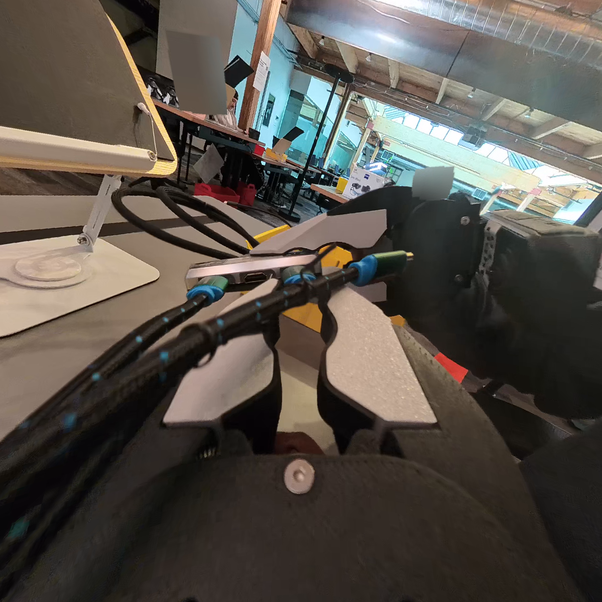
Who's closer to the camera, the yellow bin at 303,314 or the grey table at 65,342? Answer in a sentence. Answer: The grey table is nearer.
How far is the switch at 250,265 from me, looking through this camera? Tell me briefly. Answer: Estimated at 15.2 centimeters.
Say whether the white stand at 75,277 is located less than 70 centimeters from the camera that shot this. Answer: yes
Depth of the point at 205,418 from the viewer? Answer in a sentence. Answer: The point at 205,418 sits about 6.3 centimeters away.
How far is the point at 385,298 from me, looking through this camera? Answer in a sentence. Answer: I'd say 19.3 centimeters.
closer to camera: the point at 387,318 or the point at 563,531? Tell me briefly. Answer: Going with the point at 387,318.
